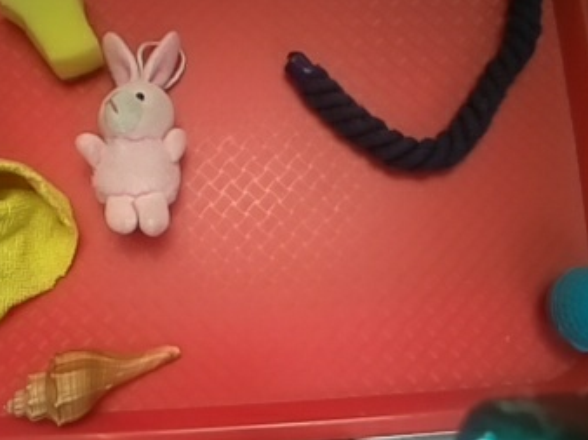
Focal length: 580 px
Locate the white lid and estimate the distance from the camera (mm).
The camera can't see the white lid from here.
Give an estimate of the distance between the point at (289,160) and the point at (481,136).
Estimated: 107mm.
